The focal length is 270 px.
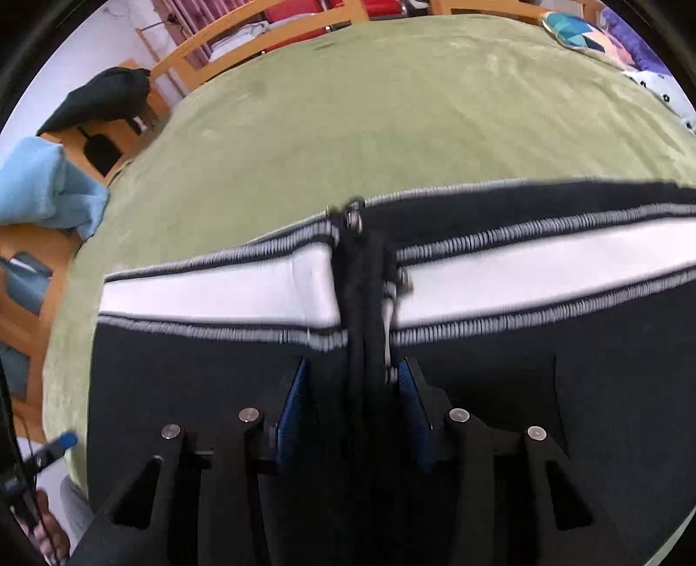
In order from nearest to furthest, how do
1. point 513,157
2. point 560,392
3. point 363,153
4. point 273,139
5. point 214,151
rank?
point 560,392 < point 513,157 < point 363,153 < point 273,139 < point 214,151

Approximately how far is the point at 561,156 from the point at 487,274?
0.158 meters

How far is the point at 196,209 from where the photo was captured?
0.249m

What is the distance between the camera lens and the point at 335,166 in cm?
20.5

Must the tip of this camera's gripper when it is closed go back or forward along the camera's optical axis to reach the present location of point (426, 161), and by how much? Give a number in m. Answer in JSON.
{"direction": "forward", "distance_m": 0.051}

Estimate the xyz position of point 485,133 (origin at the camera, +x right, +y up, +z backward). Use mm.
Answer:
(114, 141, -181)

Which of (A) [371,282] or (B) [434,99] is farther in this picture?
(B) [434,99]

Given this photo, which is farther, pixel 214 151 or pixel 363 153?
pixel 214 151

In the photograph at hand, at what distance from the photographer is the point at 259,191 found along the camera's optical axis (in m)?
0.222

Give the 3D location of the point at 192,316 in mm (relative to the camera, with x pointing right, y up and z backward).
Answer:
(-95, -12, -139)

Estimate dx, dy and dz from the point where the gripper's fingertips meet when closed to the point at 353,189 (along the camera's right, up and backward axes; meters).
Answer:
(-0.001, 0.114, -0.056)

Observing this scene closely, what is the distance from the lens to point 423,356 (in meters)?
0.111

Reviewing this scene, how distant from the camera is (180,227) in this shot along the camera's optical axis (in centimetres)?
24.5

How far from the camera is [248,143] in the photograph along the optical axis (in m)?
0.284

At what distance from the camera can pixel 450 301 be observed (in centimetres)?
11.3

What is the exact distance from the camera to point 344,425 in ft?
0.343

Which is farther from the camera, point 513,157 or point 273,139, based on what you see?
point 273,139

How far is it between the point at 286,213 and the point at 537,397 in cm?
20.0

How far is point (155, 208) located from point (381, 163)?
335 mm

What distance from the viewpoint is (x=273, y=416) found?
7.8 cm

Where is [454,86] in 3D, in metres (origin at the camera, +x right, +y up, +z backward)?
(0.120, 0.248, -0.230)

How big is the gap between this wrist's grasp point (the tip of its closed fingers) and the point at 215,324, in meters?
0.081

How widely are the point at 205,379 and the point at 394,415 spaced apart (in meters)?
0.104

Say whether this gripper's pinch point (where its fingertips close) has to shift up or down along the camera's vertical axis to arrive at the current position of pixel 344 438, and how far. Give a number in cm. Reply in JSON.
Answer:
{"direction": "down", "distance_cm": 2.3}

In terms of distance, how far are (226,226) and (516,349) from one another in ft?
0.761

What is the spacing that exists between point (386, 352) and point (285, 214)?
0.446 ft

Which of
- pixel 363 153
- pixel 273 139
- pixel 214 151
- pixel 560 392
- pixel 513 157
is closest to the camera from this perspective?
pixel 560 392
